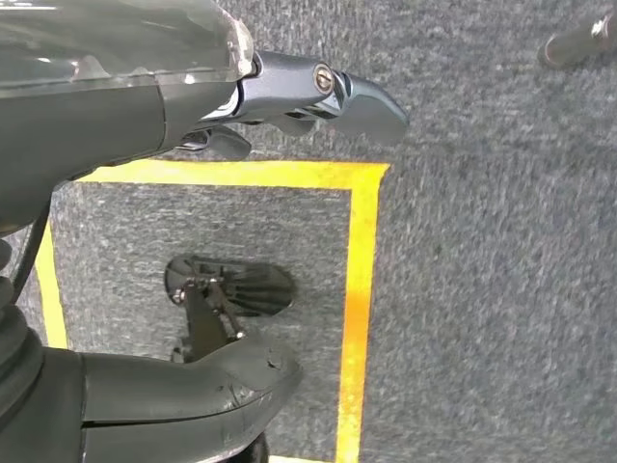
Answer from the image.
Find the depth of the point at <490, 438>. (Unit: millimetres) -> ~509 mm
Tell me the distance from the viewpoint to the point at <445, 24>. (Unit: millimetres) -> ~363 mm
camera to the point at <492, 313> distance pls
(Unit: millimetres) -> ~454 mm
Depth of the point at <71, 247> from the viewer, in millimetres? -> ~451 mm
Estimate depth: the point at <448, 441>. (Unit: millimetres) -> ~514 mm
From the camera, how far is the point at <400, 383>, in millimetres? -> ~489 mm
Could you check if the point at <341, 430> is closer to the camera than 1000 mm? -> yes
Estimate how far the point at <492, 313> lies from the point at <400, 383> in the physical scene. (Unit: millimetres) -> ~132 mm
